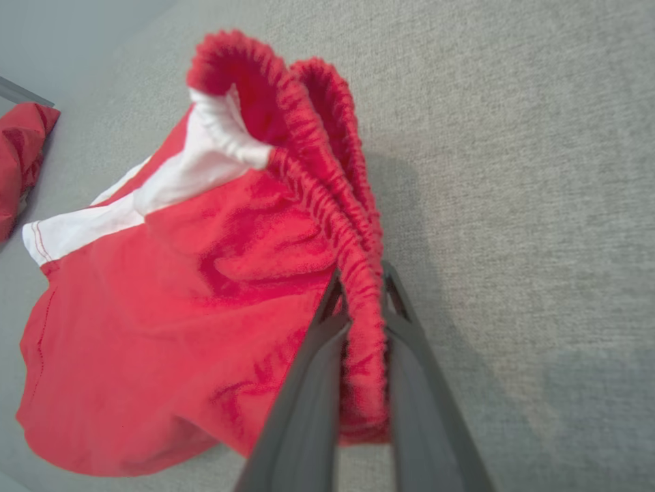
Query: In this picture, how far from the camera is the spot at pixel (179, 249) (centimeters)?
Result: Approximately 15.8 centimeters.
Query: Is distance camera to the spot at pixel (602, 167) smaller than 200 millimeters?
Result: Yes.
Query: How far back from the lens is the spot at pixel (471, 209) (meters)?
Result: Close to 0.120 meters.
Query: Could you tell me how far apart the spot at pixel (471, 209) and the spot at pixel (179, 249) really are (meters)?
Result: Looks like 0.127 meters.
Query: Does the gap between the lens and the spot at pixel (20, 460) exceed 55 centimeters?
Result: No.
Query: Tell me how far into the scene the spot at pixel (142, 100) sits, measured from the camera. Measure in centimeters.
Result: About 29.0 centimeters from the camera.
